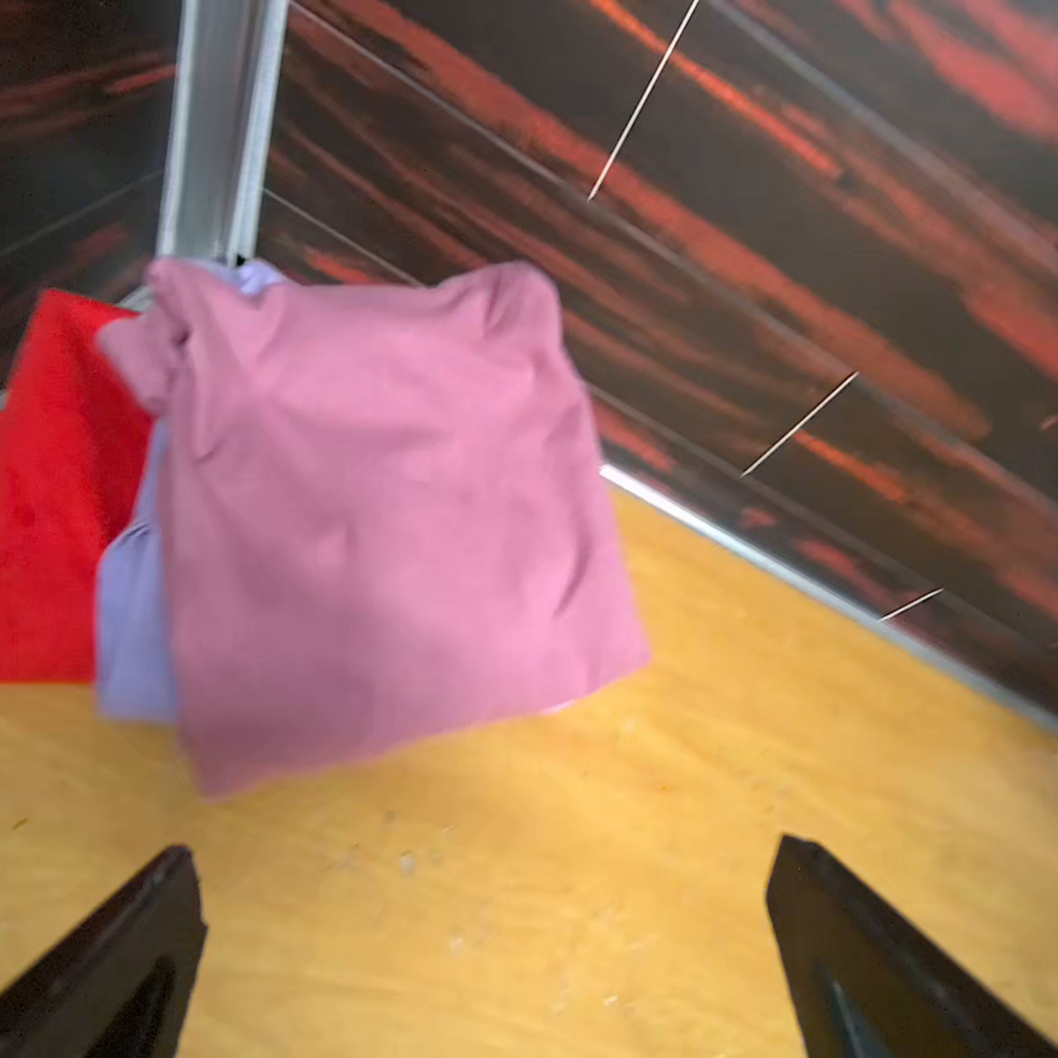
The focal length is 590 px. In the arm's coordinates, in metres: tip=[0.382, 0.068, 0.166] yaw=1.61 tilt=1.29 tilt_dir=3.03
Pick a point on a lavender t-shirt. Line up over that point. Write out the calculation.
Lavender t-shirt: pixel (129, 623)
Where the gripper would land: (262, 1018)
Error right in the picture: about -0.079 m
Error up in the picture: about 0.093 m
Picture right, in the arm's axes = (cos(yaw), sin(yaw)) = (cos(1.61), sin(1.61)) = (-0.039, 0.999)
Picture up, in the arm's axes = (-sin(yaw), cos(yaw)) = (-0.999, -0.039)
Move = error right * picture right + error up * picture up = -0.079 * (-0.039, 0.999) + 0.093 * (-0.999, -0.039) = (-0.090, -0.083) m
New position = tip + move = (0.382, 0.068) + (-0.090, -0.083) = (0.292, -0.015) m
Distance to move = sqrt((-0.090)^2 + (-0.083)^2) = 0.122 m
Lined up before the move (within 0.02 m)? 0.122 >= 0.02, so no
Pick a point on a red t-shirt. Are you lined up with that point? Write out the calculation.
Red t-shirt: pixel (32, 495)
Where the gripper would land: (262, 1018)
Error right in the picture: about -0.128 m
Error up in the picture: about 0.133 m
Picture right, in the arm's axes = (cos(yaw), sin(yaw)) = (cos(1.61), sin(1.61)) = (-0.039, 0.999)
Picture up, in the arm's axes = (-sin(yaw), cos(yaw)) = (-0.999, -0.039)
Move = error right * picture right + error up * picture up = -0.128 * (-0.039, 0.999) + 0.133 * (-0.999, -0.039) = (-0.128, -0.133) m
New position = tip + move = (0.382, 0.068) + (-0.128, -0.133) = (0.254, -0.065) m
Distance to move = sqrt((-0.128)^2 + (-0.133)^2) = 0.185 m
Lined up (within 0.02 m)? 0.185 >= 0.02, so no
